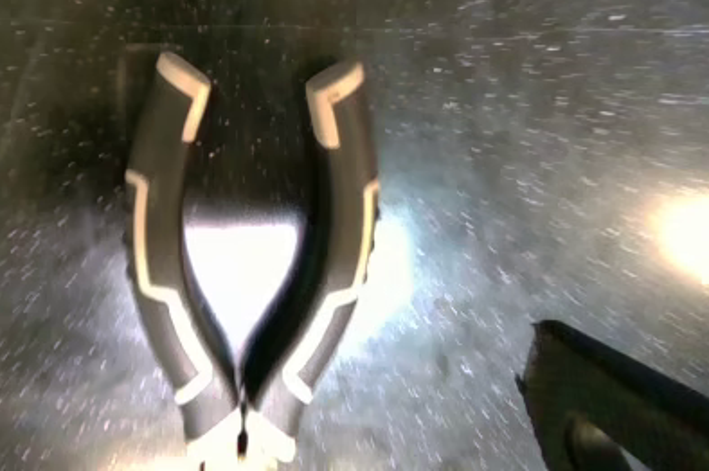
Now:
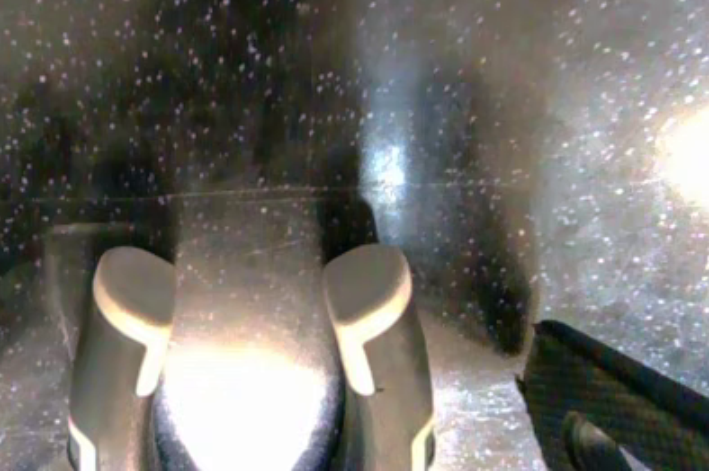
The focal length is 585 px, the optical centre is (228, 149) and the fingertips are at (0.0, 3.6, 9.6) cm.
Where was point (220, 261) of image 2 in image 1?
[236, 78]
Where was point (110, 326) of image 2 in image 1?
[168, 84]
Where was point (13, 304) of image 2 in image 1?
[89, 104]
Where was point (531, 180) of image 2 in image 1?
[441, 32]
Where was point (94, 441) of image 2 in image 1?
[147, 182]
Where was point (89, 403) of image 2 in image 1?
[147, 148]
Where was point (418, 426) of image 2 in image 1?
[368, 181]
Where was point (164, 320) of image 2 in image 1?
[203, 86]
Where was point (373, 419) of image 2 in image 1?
[338, 170]
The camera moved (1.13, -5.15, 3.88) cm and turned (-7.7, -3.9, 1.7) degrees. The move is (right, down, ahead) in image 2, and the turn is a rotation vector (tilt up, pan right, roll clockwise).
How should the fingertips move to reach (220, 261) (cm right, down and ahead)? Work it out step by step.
Match in image 1: (236, 78)
Lens distortion: small
Without the rotation = (236, 78) rotated by (7.7, 3.9, -1.7) degrees = (273, -5)
Parallax in y = -5 - 261 = -266 px
Pixels from centre = -5 - 149 = -154 px
Depth = (focal length * move down - pixels from centre * move ahead) / parallax = (585 * (-5.15) - (-154) * 3.88) / (-266) = (-3012.75 - (-597.52)) / (-266) = -2415.23 / (-266) = 9.1 cm
Right of the camera = (x - centre x) * depth / focal length = (220 - 228) * 9.1 / 585 = -0.1 cm
Down from the camera = (y - centre y) * depth / focal length = (261 - 149) * 9.1 / 585 = 1.7 cm
From the fingertips = (right, down, depth) - fingertips = (-0.1, 1.7, 9.1) - (0.0, 3.6, 9.6) = (-0.1, -1.9, -0.5) cm
Between the fingers? no
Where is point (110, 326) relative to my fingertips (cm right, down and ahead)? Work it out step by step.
Match in image 1: (168, 84)
Lens distortion: small
Without the rotation = (168, 84) rotated by (7.7, 3.9, -1.7) degrees = (204, 4)
Parallax in y = 4 - 326 = -322 px
Pixels from centre = 4 - 149 = -145 px
Depth = (focal length * move down - pixels from centre * move ahead) / parallax = (585 * (-5.15) - (-145) * 3.88) / (-322) = (-3012.75 - (-562.6)) / (-322) = -2450.15 / (-322) = 7.6 cm
Right of the camera = (x - centre x) * depth / focal length = (110 - 228) * 7.6 / 585 = -1.5 cm
Down from the camera = (y - centre y) * depth / focal length = (326 - 149) * 7.6 / 585 = 2.3 cm
From the fingertips = (right, down, depth) - fingertips = (-1.5, 2.3, 7.6) - (0.0, 3.6, 9.6) = (-1.5, -1.3, -2.0) cm
Between the fingers? no
